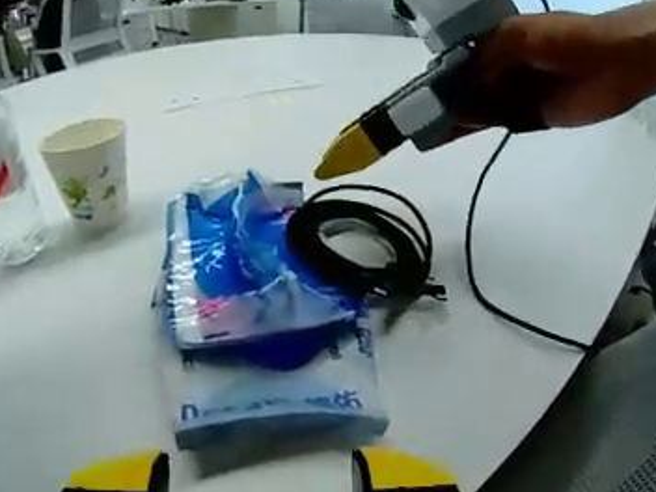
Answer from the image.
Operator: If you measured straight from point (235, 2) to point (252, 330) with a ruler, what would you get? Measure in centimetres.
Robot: Roughly 349 cm.
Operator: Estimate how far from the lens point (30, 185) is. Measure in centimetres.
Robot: Depth: 24 cm.
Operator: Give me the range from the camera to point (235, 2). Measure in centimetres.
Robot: Roughly 286 cm from the viewpoint.
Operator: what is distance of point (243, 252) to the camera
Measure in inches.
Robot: 9 in or so.
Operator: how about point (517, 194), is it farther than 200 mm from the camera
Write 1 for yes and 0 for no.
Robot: 1
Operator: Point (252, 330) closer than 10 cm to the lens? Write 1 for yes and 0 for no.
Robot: 0
